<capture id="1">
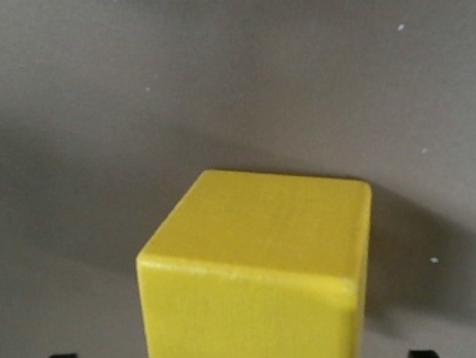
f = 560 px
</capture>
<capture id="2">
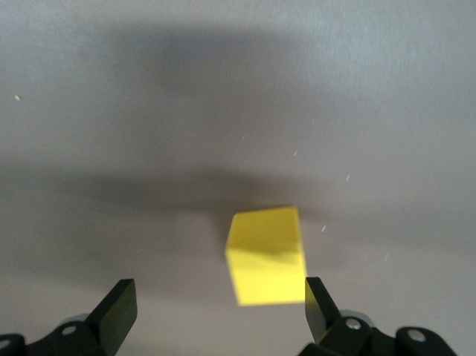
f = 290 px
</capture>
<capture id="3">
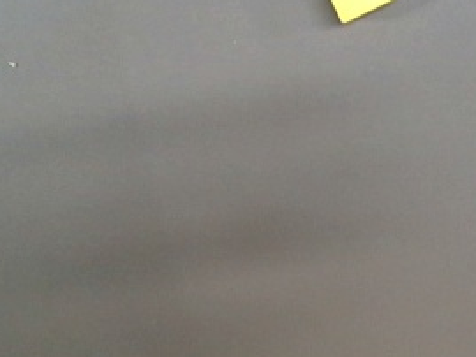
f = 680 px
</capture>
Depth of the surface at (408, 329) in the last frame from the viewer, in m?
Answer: 0.635 m
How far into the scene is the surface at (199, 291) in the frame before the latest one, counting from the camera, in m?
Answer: 0.274 m
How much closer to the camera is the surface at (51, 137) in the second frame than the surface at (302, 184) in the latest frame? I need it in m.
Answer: 0.388 m
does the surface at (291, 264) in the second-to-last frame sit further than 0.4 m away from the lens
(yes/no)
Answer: no
